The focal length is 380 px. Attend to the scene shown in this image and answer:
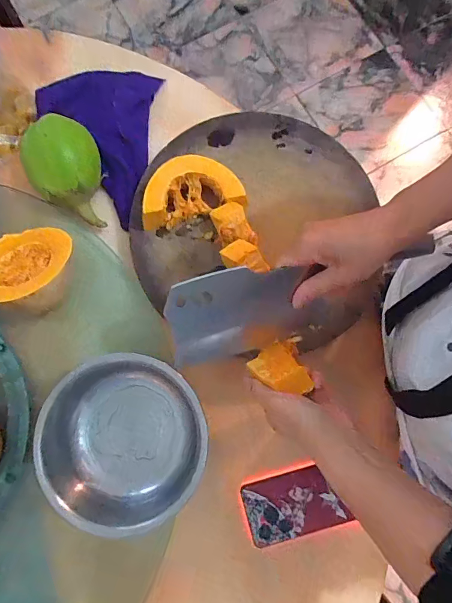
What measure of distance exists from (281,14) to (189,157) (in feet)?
4.73

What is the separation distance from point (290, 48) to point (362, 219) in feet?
4.86

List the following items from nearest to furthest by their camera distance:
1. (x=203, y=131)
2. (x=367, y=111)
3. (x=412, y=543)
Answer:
(x=412, y=543), (x=203, y=131), (x=367, y=111)

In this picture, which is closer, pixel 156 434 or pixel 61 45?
pixel 156 434

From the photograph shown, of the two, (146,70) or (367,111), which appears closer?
(146,70)

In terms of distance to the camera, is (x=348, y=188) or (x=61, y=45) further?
(x=61, y=45)

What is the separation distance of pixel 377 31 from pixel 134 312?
1633 mm

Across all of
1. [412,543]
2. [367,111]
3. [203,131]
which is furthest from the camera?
[367,111]

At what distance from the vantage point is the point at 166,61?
4.827ft

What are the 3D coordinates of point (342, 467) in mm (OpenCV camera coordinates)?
(103, 147, 346)

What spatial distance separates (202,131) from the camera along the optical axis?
1.851 ft

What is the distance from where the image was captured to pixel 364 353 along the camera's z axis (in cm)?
57.4

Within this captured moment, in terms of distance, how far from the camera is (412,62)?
151.9 centimetres

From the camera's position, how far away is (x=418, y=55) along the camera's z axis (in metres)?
1.53

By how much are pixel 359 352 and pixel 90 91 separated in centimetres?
59.9

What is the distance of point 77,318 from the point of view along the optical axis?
55.0 centimetres

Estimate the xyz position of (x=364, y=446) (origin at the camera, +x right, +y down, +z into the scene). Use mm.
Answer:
(126, 132, 357)

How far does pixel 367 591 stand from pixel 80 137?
2.387 feet

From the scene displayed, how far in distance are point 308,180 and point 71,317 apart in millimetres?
395

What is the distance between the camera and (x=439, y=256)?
1.483ft

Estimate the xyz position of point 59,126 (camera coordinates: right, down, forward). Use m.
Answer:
(-0.227, -0.237, 0.511)

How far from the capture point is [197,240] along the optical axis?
0.54 meters

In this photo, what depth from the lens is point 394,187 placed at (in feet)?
4.44
